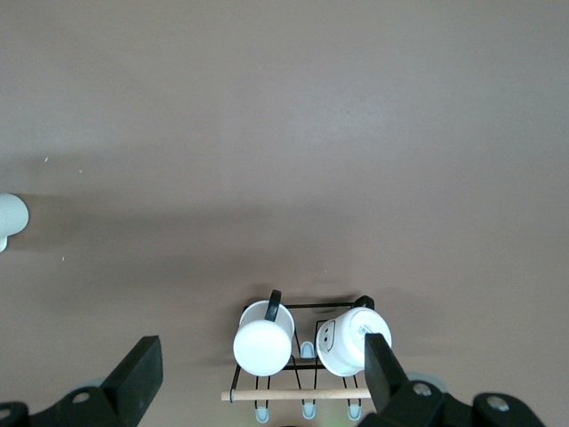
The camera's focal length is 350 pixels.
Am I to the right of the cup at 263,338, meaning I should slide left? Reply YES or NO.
YES
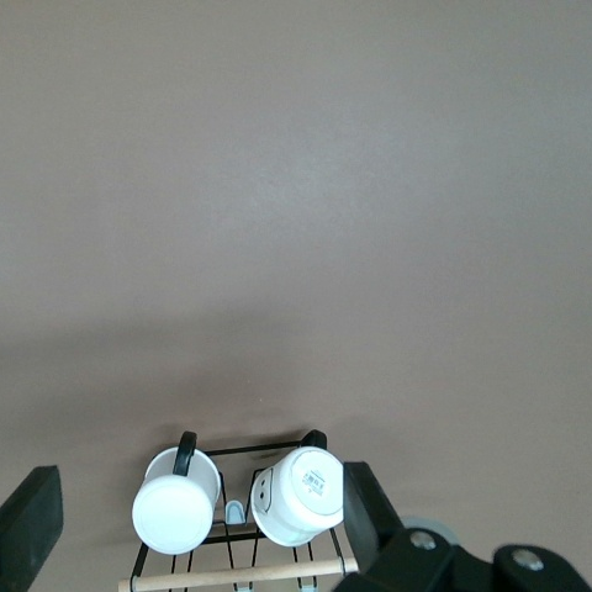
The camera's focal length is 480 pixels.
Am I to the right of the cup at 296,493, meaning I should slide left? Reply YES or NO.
NO
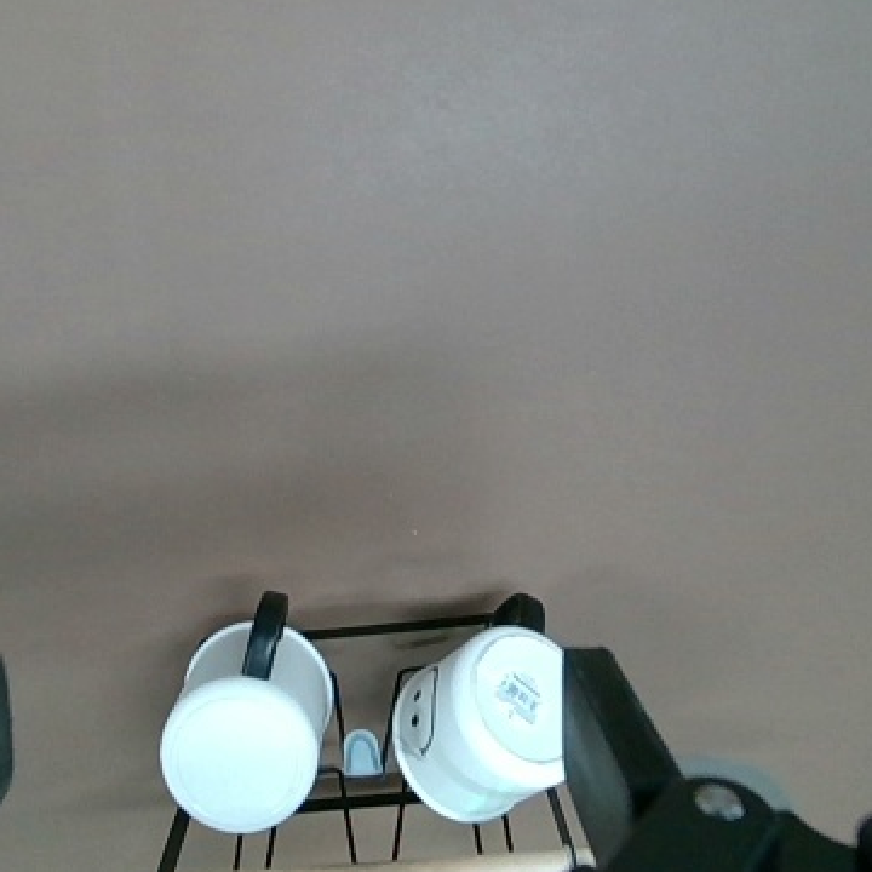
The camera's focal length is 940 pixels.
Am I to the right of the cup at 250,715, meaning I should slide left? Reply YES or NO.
YES
